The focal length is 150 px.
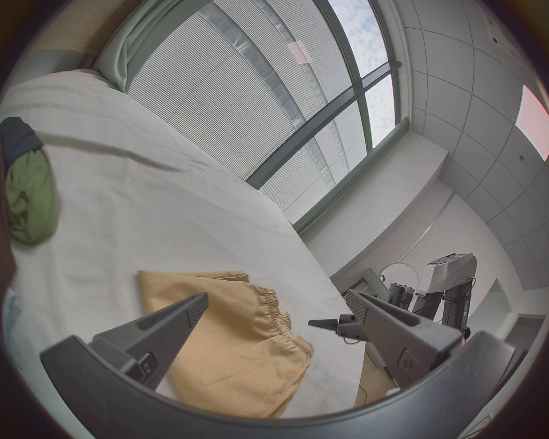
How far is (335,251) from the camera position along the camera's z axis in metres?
1.862

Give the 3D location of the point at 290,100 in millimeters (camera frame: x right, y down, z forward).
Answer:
(139, -1025, 1049)

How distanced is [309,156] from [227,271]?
150.7 centimetres

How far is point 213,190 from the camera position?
22.88 inches

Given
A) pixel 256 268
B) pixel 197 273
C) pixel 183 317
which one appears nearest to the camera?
pixel 183 317

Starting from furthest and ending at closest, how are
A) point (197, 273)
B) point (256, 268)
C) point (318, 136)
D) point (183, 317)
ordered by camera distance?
point (318, 136)
point (256, 268)
point (197, 273)
point (183, 317)

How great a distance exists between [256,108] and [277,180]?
0.726 metres

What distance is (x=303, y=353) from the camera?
206mm

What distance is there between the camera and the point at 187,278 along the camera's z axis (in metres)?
0.187

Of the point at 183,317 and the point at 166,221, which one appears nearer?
the point at 183,317

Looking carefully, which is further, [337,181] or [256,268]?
[337,181]

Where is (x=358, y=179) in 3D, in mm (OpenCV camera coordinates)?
(1202, -576, 1895)

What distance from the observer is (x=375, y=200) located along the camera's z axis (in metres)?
1.751

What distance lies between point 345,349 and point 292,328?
31.7 centimetres

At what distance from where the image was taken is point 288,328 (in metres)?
0.258

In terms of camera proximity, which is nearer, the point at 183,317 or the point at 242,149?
the point at 183,317

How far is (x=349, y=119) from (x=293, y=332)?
196.0 centimetres

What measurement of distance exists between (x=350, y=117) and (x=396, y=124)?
1.303m

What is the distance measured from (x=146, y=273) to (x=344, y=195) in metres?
2.191

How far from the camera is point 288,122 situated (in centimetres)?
119.9

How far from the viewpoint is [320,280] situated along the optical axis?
2.744 ft

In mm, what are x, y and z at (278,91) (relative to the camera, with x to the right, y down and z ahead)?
(29, -1020, 951)

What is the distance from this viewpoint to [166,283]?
0.160 meters
